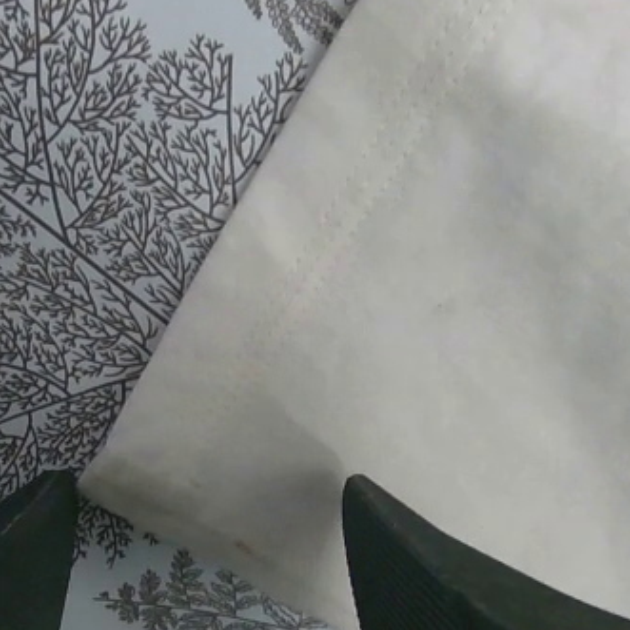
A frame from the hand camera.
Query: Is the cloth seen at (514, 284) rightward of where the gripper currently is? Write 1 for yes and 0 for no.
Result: 1
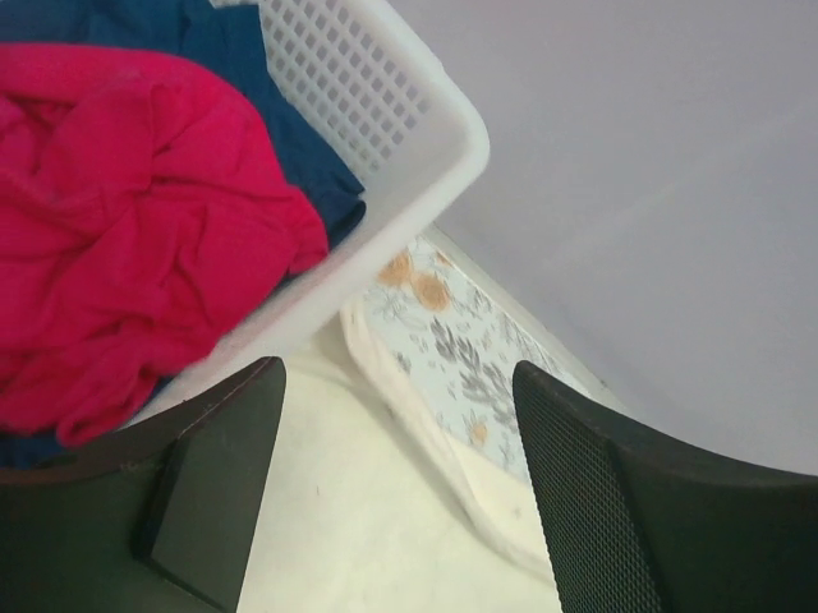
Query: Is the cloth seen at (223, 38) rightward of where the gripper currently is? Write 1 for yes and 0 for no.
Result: 0
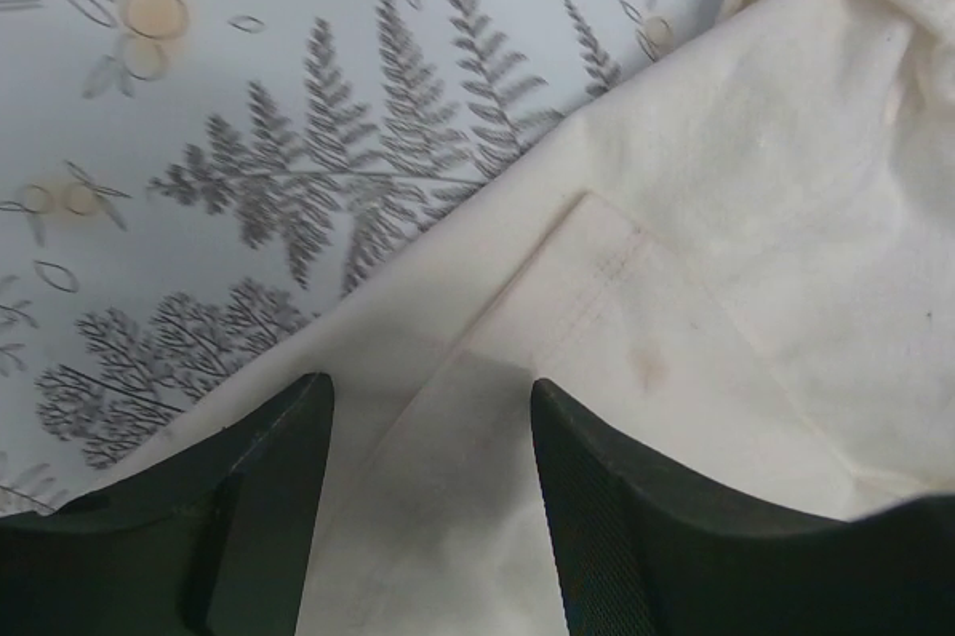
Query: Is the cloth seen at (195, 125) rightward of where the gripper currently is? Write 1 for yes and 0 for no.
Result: 0
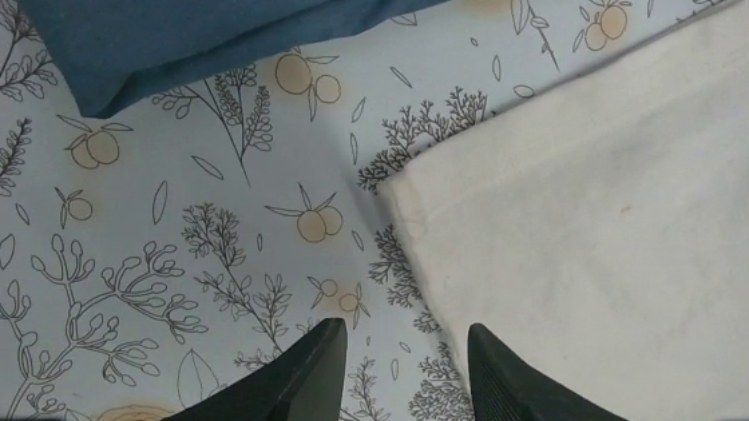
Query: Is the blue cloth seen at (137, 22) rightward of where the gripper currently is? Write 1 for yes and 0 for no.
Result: 0
